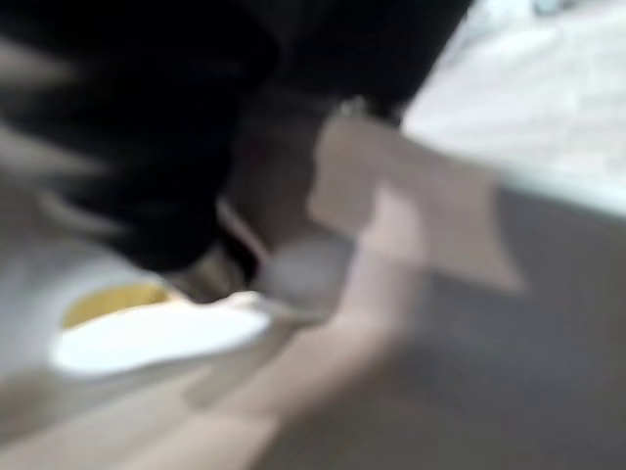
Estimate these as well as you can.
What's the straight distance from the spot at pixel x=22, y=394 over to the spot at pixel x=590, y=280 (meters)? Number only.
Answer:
0.170
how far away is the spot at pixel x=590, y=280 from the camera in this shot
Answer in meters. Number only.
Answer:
0.090
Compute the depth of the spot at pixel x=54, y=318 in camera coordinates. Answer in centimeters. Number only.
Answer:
9.7
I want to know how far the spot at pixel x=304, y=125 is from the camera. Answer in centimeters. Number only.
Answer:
8.1
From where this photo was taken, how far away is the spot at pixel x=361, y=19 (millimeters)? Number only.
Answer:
61
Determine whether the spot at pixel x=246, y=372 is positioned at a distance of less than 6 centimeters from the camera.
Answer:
no
